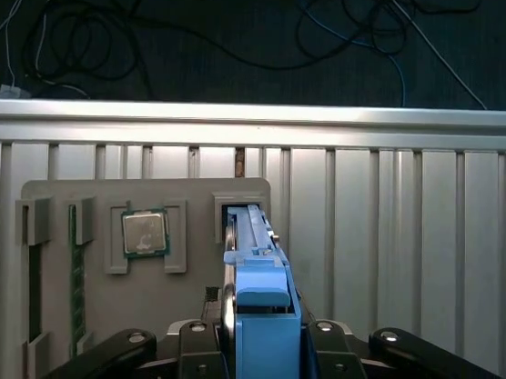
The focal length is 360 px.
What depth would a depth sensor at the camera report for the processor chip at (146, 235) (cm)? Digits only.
28.7
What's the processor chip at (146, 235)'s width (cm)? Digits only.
3.4
